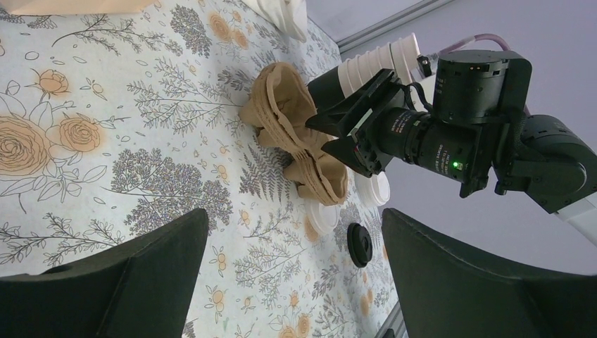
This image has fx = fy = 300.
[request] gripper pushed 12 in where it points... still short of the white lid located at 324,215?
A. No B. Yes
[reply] A.
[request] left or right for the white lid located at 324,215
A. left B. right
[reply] B.
